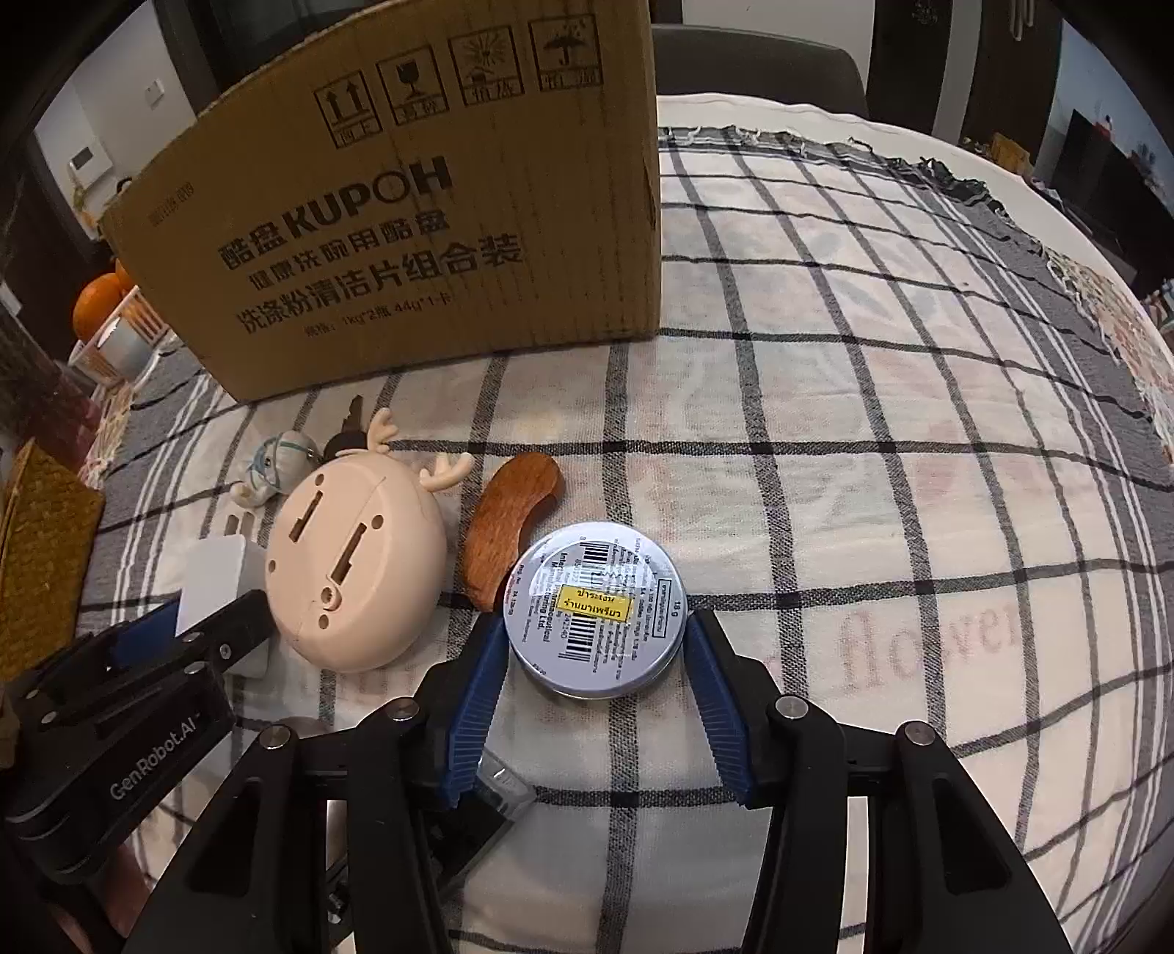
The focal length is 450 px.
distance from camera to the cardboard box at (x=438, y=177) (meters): 0.101
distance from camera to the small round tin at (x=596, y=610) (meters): 0.114
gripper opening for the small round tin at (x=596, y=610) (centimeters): 4.7
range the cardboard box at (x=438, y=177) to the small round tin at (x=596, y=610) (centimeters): 13.3
